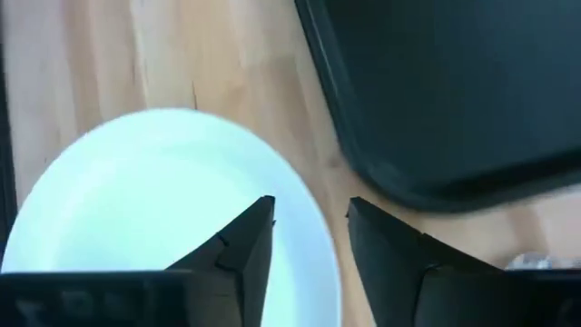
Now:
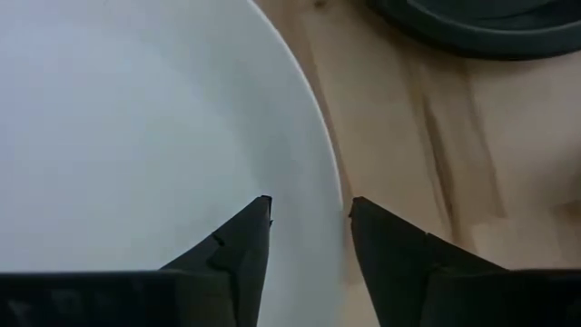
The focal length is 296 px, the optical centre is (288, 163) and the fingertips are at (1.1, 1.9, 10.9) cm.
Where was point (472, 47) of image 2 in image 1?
[422, 207]
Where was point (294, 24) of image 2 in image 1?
[318, 175]
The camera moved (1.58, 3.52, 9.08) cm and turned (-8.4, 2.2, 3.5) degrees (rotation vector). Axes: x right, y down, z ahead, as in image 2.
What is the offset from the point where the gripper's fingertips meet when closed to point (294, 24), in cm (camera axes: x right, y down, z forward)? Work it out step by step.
Match in image 1: (318, 175)
Lens distortion: small
With the camera's turn undone = (318, 175) rotated by (8.4, -2.2, -3.5) degrees = (306, 130)
Parallax in y = 130 − 24 = 106 px
Pixels from centre = 130 − 163 = -33 px
Depth = (focal length × move down − pixels from centre × move ahead) ÷ parallax = (296 × 3.52 − (-33) × 9.08) ÷ 106 = (1041.92 − (-299.64)) ÷ 106 = 1341.56 ÷ 106 = 12.7 cm
Right of the camera = (x − centre x) × depth ÷ focal length = (294 − 288) × 12.7 ÷ 296 = 0.3 cm
Down from the camera = (y − centre y) × depth ÷ focal length = (24 − 163) × 12.7 ÷ 296 = -6.0 cm
From the fingertips = (right, down, depth) − fingertips = (0.3, -6.0, 12.7) − (1.1, 1.9, 10.9) = (-0.8, -7.9, 1.8) cm
Would the fingertips close on that exact spot? no
